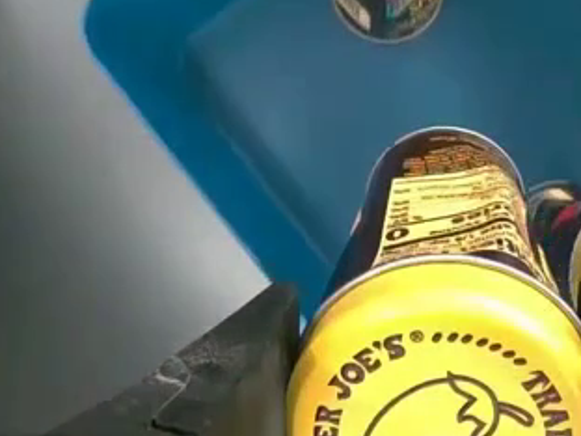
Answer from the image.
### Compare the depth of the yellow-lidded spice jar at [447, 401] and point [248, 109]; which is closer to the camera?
yellow-lidded spice jar at [447, 401]

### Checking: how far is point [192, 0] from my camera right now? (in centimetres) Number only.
25.6

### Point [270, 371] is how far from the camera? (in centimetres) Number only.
8.3

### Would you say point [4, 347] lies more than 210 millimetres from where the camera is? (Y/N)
Y

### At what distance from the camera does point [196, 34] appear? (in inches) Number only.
11.0

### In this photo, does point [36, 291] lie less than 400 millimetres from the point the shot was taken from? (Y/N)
Y

